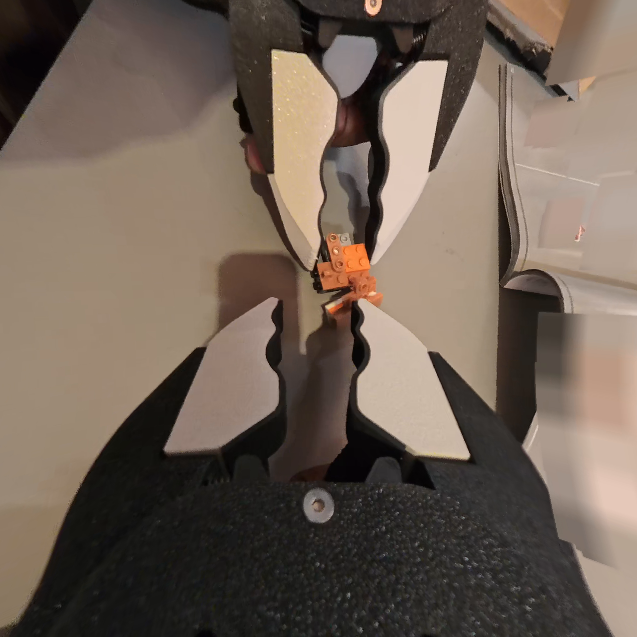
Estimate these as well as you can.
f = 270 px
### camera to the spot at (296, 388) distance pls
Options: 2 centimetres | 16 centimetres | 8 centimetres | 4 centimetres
16 centimetres

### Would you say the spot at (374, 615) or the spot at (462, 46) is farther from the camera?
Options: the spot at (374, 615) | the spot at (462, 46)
the spot at (462, 46)

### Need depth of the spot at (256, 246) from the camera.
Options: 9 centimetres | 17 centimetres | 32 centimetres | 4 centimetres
17 centimetres

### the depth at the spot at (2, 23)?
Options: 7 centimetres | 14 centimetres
14 centimetres

